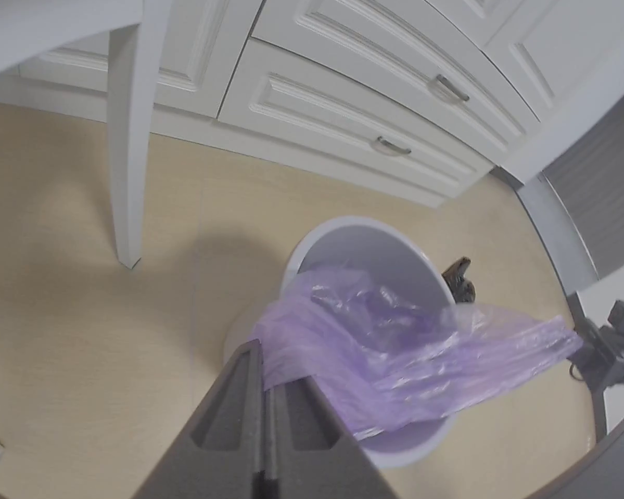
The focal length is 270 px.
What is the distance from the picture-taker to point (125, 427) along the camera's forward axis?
258mm

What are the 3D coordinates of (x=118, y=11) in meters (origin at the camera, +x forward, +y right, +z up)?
(0.072, -0.085, 0.107)

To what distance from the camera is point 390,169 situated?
2.264 ft

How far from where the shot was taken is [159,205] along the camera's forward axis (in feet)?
1.352

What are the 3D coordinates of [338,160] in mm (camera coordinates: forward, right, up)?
(635, 67, 215)

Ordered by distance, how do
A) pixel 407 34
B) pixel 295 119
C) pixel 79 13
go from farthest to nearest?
pixel 295 119 → pixel 407 34 → pixel 79 13

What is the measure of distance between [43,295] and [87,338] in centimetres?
8.8

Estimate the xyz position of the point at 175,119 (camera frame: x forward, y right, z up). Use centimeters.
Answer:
(44.2, -26.3, 25.2)

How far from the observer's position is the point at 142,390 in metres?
0.291

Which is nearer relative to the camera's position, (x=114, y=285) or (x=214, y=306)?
(x=114, y=285)

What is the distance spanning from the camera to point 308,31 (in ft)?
1.092

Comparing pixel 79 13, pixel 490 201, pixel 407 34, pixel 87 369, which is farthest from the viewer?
pixel 490 201

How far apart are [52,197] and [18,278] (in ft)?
0.475

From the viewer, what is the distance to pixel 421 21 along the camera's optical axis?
337mm

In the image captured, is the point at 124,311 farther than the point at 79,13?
Yes

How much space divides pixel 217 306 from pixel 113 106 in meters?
0.325

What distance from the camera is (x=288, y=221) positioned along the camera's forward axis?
0.554 meters

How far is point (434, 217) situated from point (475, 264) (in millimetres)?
238

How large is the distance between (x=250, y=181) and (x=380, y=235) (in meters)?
0.347

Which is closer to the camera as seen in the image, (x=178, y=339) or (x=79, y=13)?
(x=79, y=13)

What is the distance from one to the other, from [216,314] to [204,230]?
0.148 m

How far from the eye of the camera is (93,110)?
366 millimetres

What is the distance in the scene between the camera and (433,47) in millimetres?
383
